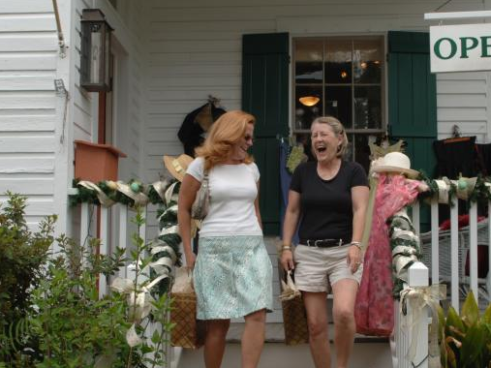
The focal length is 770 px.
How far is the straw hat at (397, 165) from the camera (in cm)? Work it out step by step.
Opposite edges: (370, 167), (418, 172)
Real size: about 32.3 cm
Size in the image = sqrt((418 - 370)^2 + (172 - 167)^2) = 48 px
Depth = focal length * real size / size in the image = 770 * 32.3 / 48 = 518.1 cm
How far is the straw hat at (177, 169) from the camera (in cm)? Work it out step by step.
Opposite edges: (162, 160), (192, 160)
Real size: about 19.5 cm
Size in the image = 192 - 162 = 30 px
Depth = focal length * real size / size in the image = 770 * 19.5 / 30 = 500.5 cm
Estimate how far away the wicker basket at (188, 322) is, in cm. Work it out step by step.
Opposite edges: (187, 293), (188, 348)
Real size: about 31.5 cm
Size in the image = sqrt((188 - 187)^2 + (348 - 293)^2) = 55 px
Depth = focal length * real size / size in the image = 770 * 31.5 / 55 = 441.0 cm
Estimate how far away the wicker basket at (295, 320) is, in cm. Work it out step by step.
Opposite edges: (293, 298), (297, 344)
Real size: about 29.2 cm
Size in the image = sqrt((297 - 293)^2 + (344 - 298)^2) = 46 px
Depth = focal length * real size / size in the image = 770 * 29.2 / 46 = 488.8 cm
